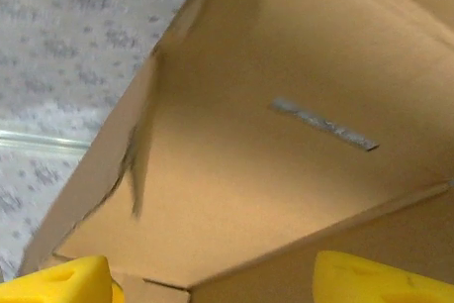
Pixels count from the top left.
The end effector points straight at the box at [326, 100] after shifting 1.7 inches right and 0.8 inches up.
